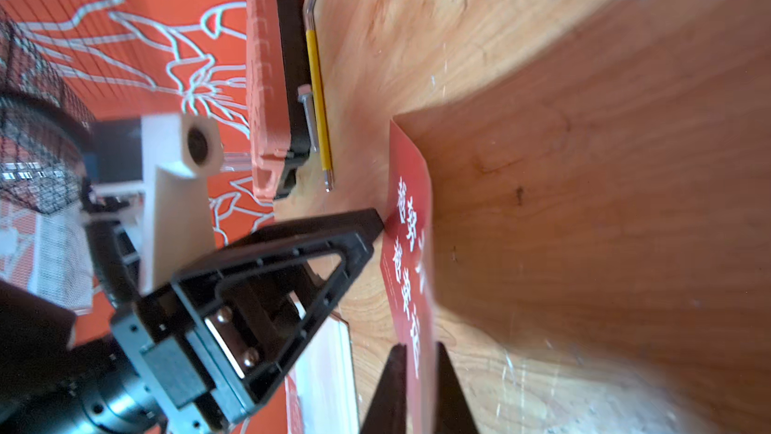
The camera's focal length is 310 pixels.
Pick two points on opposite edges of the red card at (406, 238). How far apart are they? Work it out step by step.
Real size ≈ 12.0 cm
Endpoints: (404, 133), (411, 415)
Apparent size = √((411 − 404)² + (415 − 133)²) = 282 px
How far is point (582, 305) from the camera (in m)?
0.089
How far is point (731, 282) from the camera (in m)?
0.061
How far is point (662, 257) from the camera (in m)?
0.071
